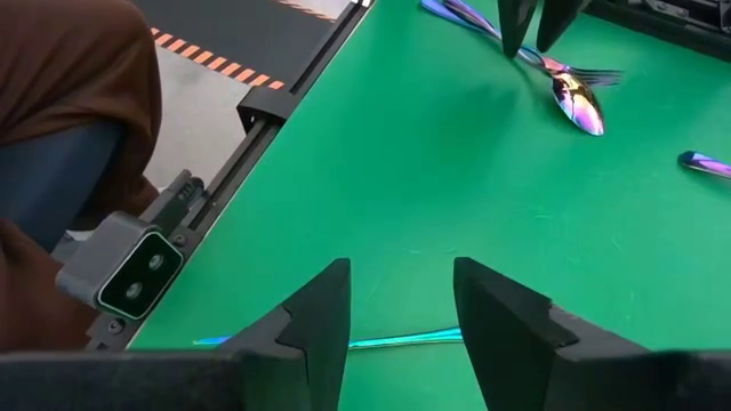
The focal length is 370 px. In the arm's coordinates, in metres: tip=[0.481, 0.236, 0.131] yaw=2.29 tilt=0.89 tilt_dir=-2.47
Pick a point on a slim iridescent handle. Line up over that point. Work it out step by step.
Slim iridescent handle: at (390, 341)
Going straight down, the gripper lands at: (374, 345)
Gap right in the image ~ 0.010 m
Gap up in the image ~ 0.002 m
Image right, in the arm's axes = (cos(yaw), sin(yaw)) = (cos(2.29), sin(2.29)) = (-0.659, 0.752)
Image up, in the arm's axes = (-sin(yaw), cos(yaw)) = (-0.752, -0.659)
Move = gap right * image right + gap up * image up = 0.010 * (-0.659, 0.752) + 0.002 * (-0.752, -0.659) = (-0.008, 0.006) m
Target = tip + move = (0.481, 0.236) + (-0.008, 0.006) = (0.473, 0.242) m
Length of the move = sqrt((-0.008)**2 + 0.006**2) = 0.010 m
Lined up before the move (within 0.02 m)? 0.010 < 0.02, so yes
